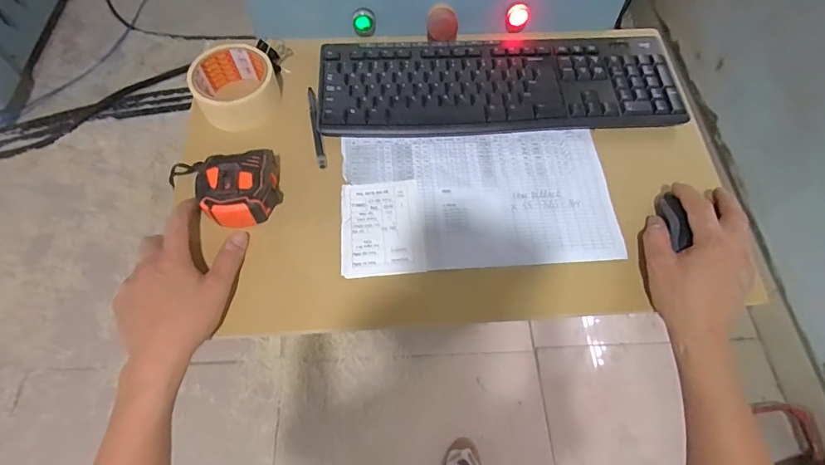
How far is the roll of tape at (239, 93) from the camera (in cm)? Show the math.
Endpoints: (188, 87), (280, 88)
True size ≈ 10.6 cm
Size in the image = √((280 − 188)² + (88 − 87)²) = 92 px
Focal length ≈ 460 px
Distance = focal length × true size ÷ size in the image = 460 × 10.6 ÷ 92 = 53.0 cm
